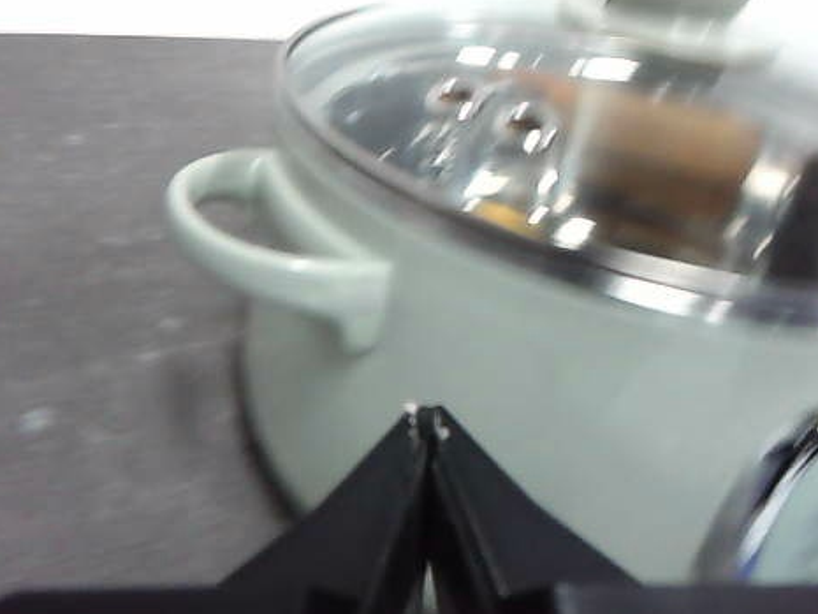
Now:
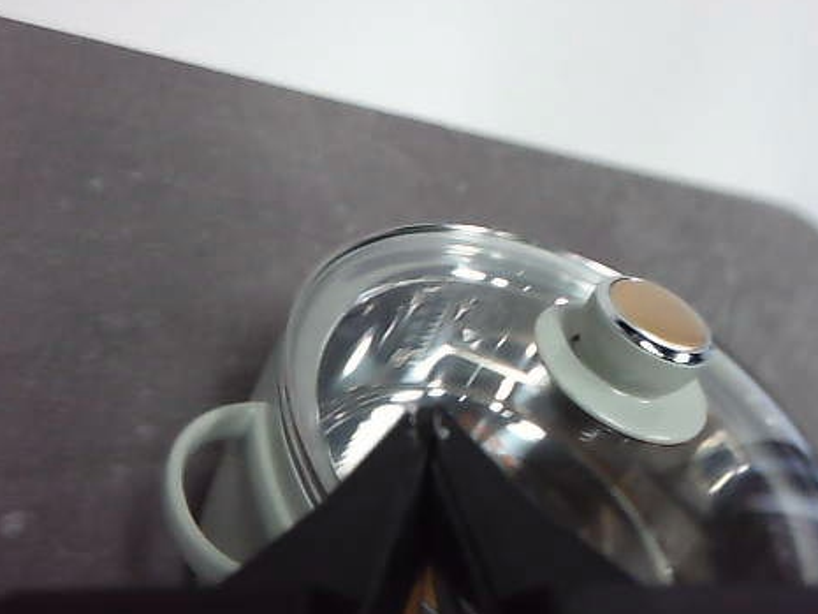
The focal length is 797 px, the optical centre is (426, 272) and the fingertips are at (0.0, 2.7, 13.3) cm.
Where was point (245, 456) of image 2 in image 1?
[266, 208]
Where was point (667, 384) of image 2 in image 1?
out of view
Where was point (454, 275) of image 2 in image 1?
[462, 62]
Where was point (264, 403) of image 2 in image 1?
[272, 149]
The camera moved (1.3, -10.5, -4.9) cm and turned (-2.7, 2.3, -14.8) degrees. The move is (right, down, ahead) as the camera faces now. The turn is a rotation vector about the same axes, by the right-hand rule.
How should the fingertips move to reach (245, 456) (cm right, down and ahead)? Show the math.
In image 1: (266, 208)
Lens distortion: small
Without the rotation = (266, 208) rotated by (2.7, -2.3, 14.8) degrees = (259, 126)
Disparity in y = 126 - 456 = -330 px
Pixels from centre = 126 - 272 = -146 px
Depth = (focal length * move down - pixels from centre * move ahead) / disparity = (797 * (-10.5) - (-146) * (-4.9)) / (-330) = (-8368.5 - 715.4) / (-330) = -9083.9 / (-330) = 27.5 cm
Right of the camera = (x - centre x) * depth / focal length = (245 - 426) * 27.5 / 797 = -6.2 cm
Down from the camera = (y - centre y) * depth / focal length = (456 - 272) * 27.5 / 797 = 6.3 cm
From the fingertips = (right, down, depth) - fingertips = (-6.2, 6.3, 27.5) - (0.0, 2.7, 13.3) = (-6.2, 3.6, 14.2) cm
Between the fingers? no
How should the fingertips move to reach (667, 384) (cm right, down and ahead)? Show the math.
In image 1: out of view, so can't triangulate
Depth ~ 27.3 cm
Right of the camera = (x - centre x) * depth / focal length = (667 - 426) * 27.3 / 797 = 8.3 cm
Down from the camera = (y - centre y) * depth / focal length = (384 - 272) * 27.3 / 797 = 3.8 cm
From the fingertips = (right, down, depth) - fingertips = (8.3, 3.8, 27.3) - (0.0, 2.7, 13.3) = (8.3, 1.1, 14.0) cm
Between the fingers? no
